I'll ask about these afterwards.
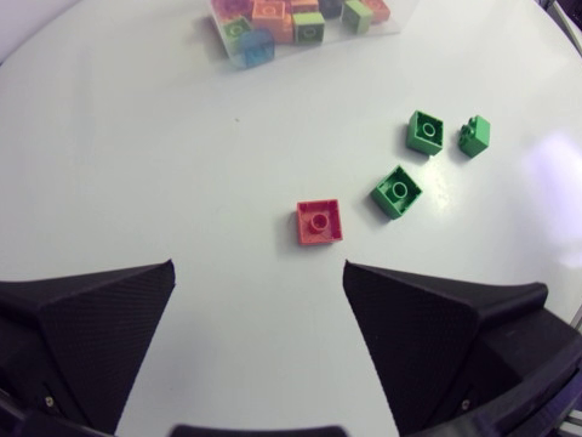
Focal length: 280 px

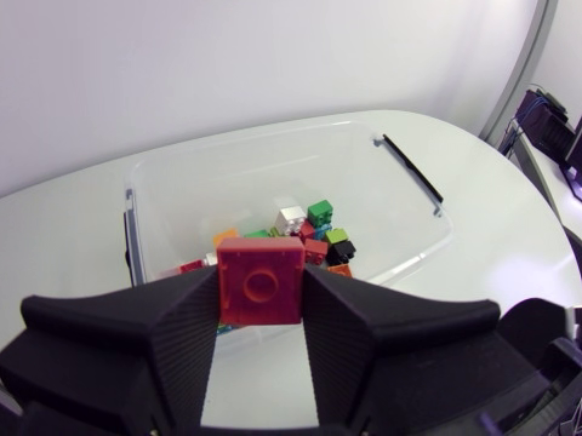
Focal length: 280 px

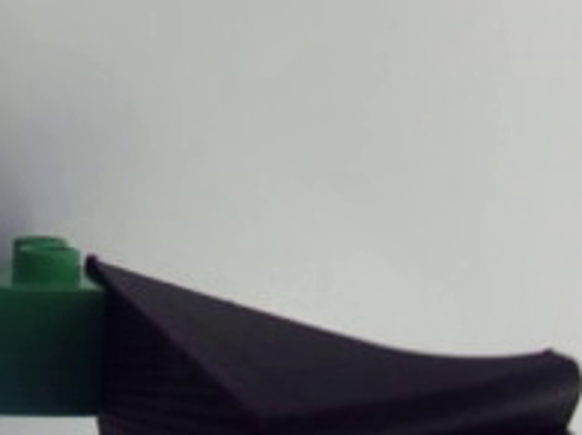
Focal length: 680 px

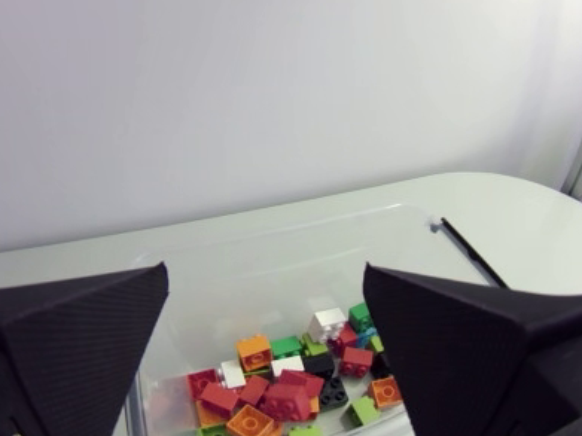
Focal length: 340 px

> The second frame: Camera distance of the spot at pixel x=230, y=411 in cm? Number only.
25.9
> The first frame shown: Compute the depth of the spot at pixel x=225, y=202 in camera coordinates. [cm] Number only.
22.8
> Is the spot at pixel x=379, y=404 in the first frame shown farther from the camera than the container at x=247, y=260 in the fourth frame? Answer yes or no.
No
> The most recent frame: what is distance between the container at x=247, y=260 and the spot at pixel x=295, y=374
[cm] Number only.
12.7
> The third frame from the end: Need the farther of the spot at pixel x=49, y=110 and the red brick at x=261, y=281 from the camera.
spot at pixel x=49, y=110
